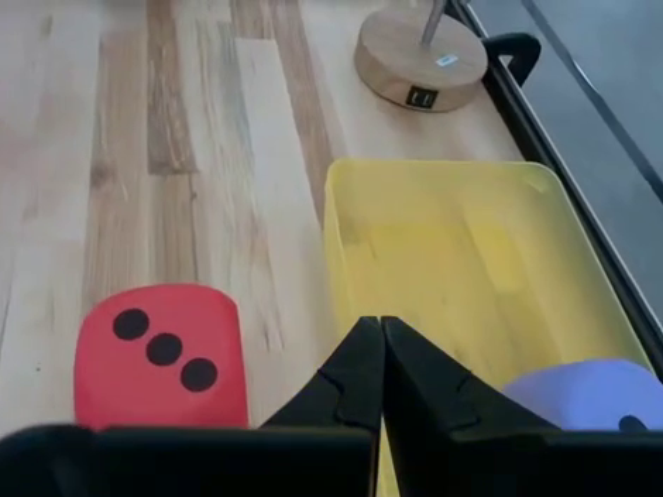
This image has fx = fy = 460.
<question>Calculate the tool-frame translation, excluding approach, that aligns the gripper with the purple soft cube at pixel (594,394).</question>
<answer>To line the gripper up with the purple soft cube at pixel (594,394) in its own frame, it should move 13.0 cm to the right and 10.4 cm down.</answer>
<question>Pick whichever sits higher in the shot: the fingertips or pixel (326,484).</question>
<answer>In the shot, the fingertips appear higher than pixel (326,484).</answer>
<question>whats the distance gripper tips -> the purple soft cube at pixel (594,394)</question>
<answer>The purple soft cube at pixel (594,394) is 20.1 cm away.</answer>
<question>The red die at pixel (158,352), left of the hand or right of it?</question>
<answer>Left, no doubt.</answer>
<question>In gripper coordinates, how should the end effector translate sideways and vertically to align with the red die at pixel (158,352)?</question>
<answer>The alignment correction needed for the red die at pixel (158,352) in the end effector's frame is 9.7 cm to the left and 6.6 cm down.</answer>
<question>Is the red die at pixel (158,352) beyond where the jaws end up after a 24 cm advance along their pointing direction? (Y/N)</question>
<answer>N</answer>
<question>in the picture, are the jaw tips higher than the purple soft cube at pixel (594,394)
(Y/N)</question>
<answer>Y.</answer>
